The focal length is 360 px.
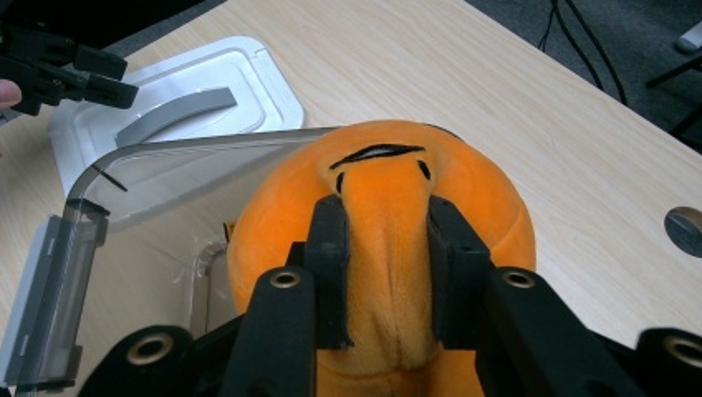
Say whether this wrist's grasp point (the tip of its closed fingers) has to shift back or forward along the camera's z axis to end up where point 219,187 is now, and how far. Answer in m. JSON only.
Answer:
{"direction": "forward", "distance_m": 0.141}

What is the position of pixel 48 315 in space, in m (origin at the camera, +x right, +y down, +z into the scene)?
(-0.155, 0.060, 0.183)

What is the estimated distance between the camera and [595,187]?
34.7 cm

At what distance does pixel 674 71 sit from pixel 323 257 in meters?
1.43

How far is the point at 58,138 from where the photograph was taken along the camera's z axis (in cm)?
36.3

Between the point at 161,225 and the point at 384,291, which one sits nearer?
the point at 384,291

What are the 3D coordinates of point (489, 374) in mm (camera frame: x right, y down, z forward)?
(29, 36, 73)

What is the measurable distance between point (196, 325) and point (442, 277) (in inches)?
10.80

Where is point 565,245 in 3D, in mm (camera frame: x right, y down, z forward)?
(196, 42, 323)

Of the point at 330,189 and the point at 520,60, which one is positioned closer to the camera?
the point at 330,189

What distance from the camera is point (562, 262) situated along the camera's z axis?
0.32 m

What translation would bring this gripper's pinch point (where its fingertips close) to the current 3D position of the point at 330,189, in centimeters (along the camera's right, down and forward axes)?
(-1.6, -1.2, 1.5)

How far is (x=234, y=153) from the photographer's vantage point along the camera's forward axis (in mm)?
222

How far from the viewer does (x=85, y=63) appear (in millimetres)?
333

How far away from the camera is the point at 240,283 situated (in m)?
0.12

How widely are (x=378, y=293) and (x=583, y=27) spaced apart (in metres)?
1.63

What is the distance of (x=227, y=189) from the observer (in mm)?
256

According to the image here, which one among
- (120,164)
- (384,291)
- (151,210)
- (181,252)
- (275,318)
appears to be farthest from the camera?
(181,252)

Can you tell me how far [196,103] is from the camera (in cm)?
36.4

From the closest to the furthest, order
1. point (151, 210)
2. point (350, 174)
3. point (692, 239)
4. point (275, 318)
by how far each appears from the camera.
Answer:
point (275, 318) → point (350, 174) → point (151, 210) → point (692, 239)

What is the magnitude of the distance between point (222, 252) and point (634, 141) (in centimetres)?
42.5

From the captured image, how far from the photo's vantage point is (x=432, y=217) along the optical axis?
3.68 inches

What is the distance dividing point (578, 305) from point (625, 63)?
1332mm

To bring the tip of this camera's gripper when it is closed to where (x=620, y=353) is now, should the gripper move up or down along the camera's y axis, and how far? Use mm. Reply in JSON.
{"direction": "down", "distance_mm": 21}

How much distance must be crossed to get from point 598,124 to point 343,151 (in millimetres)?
354

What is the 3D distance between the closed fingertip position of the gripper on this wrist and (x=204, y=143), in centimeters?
14.7
